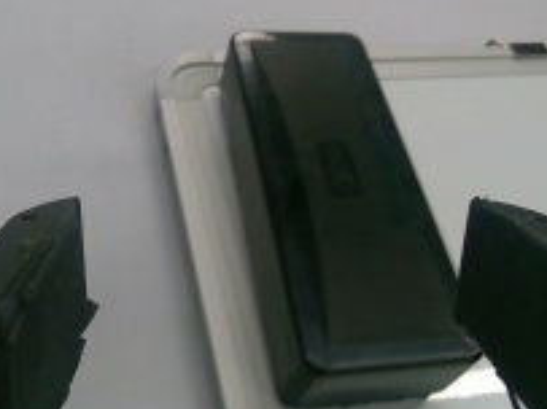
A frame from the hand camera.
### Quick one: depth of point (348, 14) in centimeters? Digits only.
29.6

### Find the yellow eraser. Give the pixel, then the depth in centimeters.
Yellow eraser not visible

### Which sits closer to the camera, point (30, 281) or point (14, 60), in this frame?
point (30, 281)

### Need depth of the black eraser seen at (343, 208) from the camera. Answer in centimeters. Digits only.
18.2

